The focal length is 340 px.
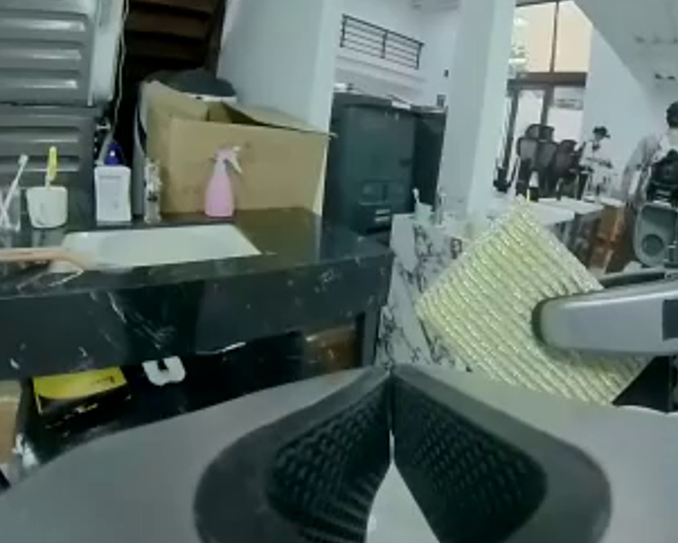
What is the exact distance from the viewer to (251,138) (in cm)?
99.9

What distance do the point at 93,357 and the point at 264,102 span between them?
1.573 metres

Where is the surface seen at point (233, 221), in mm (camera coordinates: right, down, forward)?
(-312, -139, 985)

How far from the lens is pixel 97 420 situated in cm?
85.0

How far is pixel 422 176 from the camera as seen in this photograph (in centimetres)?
195.1

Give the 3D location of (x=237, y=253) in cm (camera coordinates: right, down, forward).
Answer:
(-23.4, -3.8, 78.3)

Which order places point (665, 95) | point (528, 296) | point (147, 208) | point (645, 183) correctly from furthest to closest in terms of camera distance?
point (665, 95) > point (645, 183) > point (147, 208) > point (528, 296)

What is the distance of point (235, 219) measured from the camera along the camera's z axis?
101.0 centimetres

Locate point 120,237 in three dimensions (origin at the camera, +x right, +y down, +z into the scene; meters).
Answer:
(-0.553, -0.067, 0.801)

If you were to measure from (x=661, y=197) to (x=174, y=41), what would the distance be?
392.6 centimetres

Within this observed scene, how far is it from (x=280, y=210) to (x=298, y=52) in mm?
788

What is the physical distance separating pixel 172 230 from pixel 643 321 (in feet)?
3.234

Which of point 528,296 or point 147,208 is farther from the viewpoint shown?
point 147,208

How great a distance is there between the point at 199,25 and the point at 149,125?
183.1 cm

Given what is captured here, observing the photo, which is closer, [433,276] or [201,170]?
[201,170]

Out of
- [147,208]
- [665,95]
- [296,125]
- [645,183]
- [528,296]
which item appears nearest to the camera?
[528,296]

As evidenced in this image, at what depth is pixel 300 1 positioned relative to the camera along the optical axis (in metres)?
1.278

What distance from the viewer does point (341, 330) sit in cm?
141.2

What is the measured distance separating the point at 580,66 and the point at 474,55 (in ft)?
11.240

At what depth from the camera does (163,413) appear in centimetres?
93.6

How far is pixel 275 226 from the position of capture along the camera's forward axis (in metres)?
0.984

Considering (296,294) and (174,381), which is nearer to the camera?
(296,294)

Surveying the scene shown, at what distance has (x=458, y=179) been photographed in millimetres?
1765
